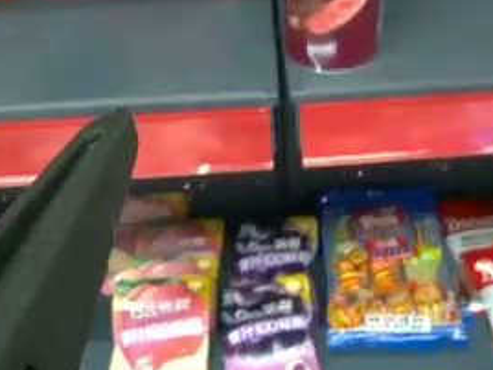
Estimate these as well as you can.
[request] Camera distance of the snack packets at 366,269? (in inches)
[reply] roughly 29.5 in
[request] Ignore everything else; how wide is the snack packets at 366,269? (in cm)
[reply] roughly 16.1 cm
